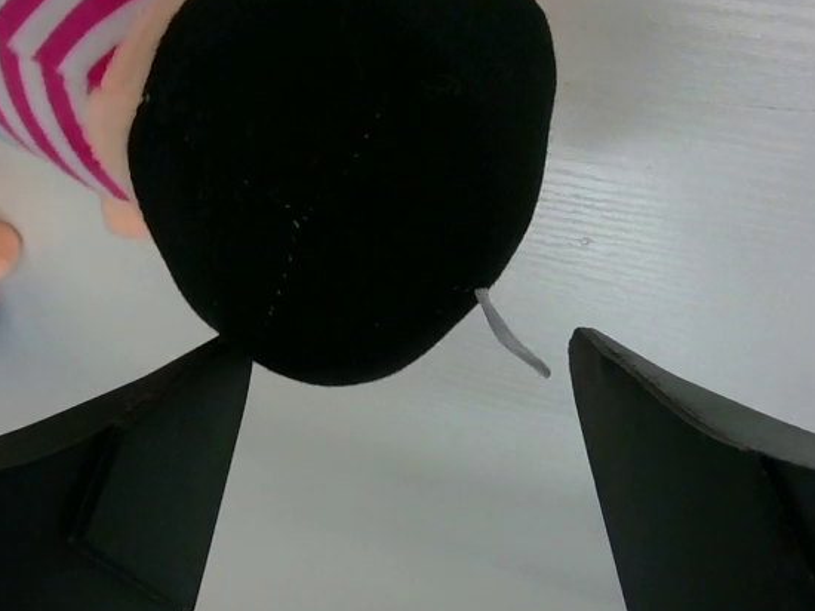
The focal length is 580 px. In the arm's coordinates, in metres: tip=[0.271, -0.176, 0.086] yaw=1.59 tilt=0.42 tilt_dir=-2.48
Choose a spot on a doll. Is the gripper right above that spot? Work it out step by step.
Doll: pixel (316, 120)
Spot straight below the gripper: (408, 345)
Error right in the picture ≈ -0.014 m
Error up in the picture ≈ 0.061 m
Picture right, in the arm's axes = (cos(yaw), sin(yaw)) = (cos(1.59), sin(1.59)) = (-0.019, 1.000)
Picture up, in the arm's axes = (-sin(yaw), cos(yaw)) = (-1.000, -0.019)
Move = error right × picture right + error up × picture up = -0.014 × (-0.019, 1.000) + 0.061 × (-1.000, -0.019) = (-0.061, -0.015) m
New position = tip + move = (0.271, -0.176) + (-0.061, -0.015) = (0.210, -0.191) m
Length of the move = √((-0.061)² + (-0.015)²) = 0.063 m
Lined up (within 0.02 m)? 0.063 ≥ 0.02, so no
